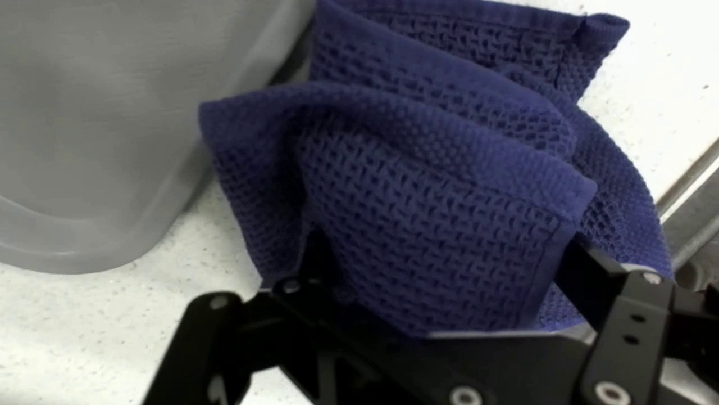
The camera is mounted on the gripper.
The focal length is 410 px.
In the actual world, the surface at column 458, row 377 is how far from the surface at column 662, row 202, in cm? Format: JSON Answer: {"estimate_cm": 19.0}
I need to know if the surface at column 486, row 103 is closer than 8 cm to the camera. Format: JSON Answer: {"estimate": false}
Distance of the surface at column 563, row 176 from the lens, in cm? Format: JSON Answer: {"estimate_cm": 12.4}
